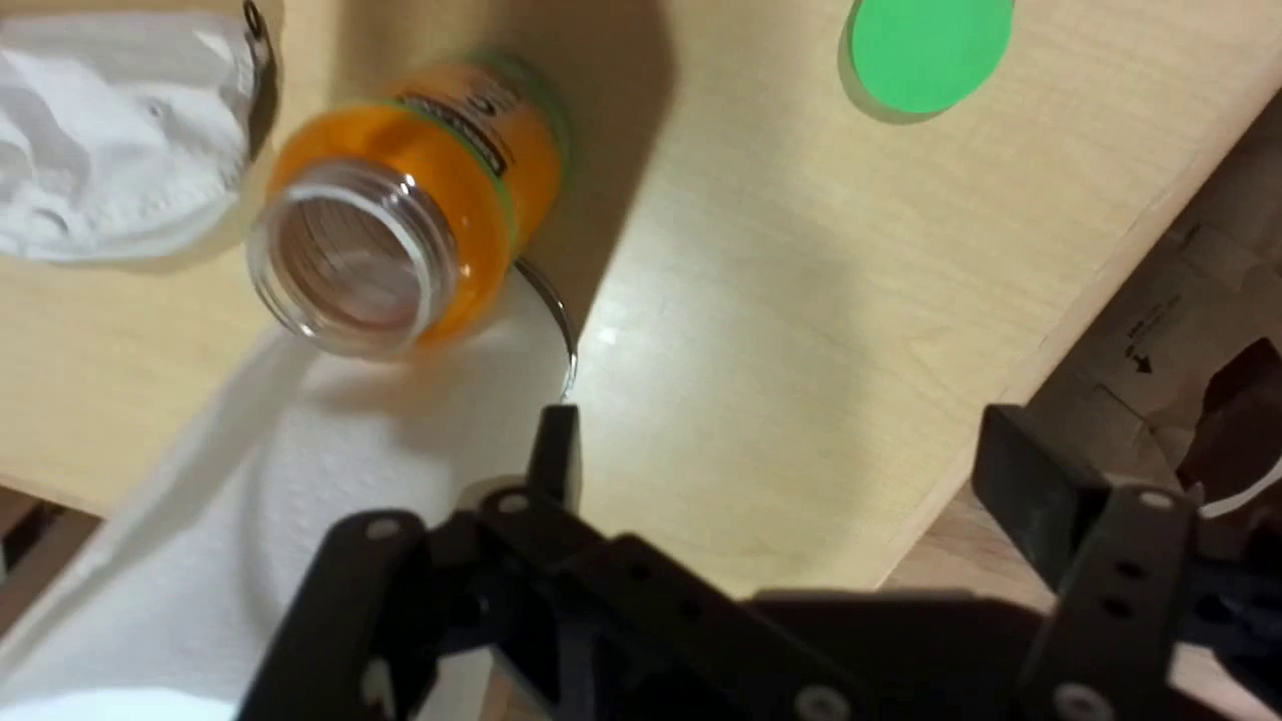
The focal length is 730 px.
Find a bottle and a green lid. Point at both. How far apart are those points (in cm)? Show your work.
Bottle: pixel (416, 178), depth ≈ 23.5 cm
Green lid: pixel (927, 43), depth ≈ 32.7 cm
Gap across the image ≈ 21.6 cm
Depth gap = 32.7 − 23.5 = 9.2 cm
Distance = √(gap across the image² + depth gap²) = √(21.6² + 9.2²) = 23.5 cm
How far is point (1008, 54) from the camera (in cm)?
35.4
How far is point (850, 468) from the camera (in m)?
0.472
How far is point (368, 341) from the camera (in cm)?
25.5
